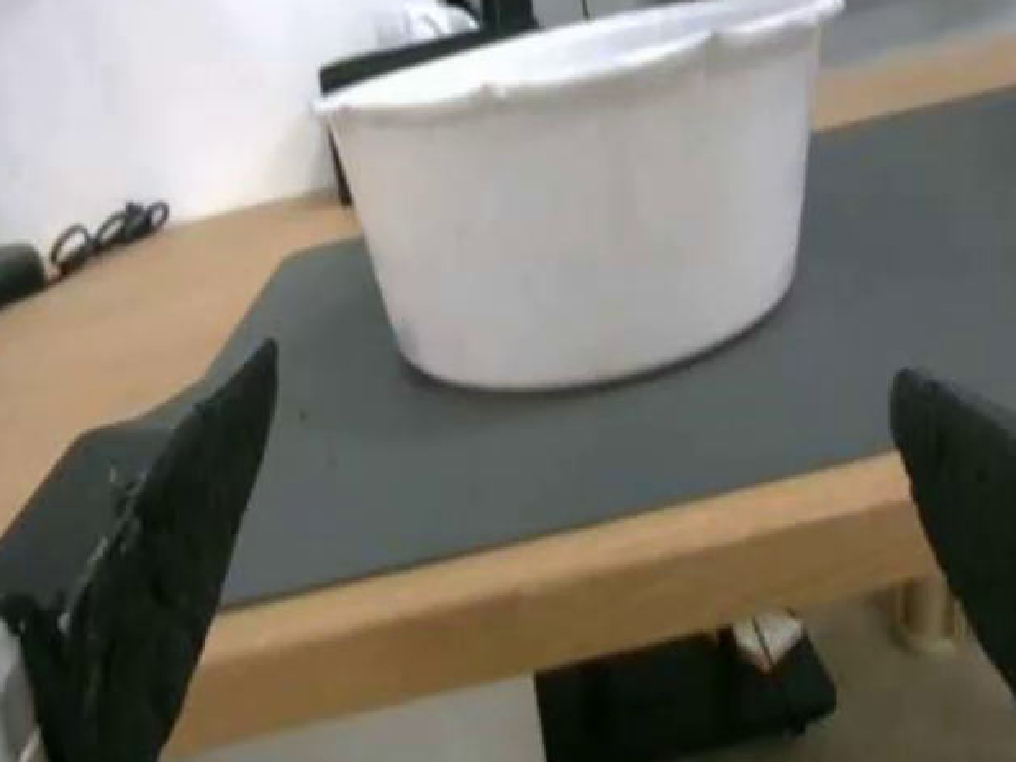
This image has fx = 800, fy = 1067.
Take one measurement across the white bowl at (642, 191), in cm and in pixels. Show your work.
Physical size ~ 18.2 cm
Edges: (369, 251), (804, 156)
Size in pixels = sqrt((804 - 369)**2 + (251 - 156)**2) = 445 px
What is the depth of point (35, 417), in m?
0.43
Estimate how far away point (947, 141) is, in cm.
52.7
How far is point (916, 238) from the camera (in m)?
0.39
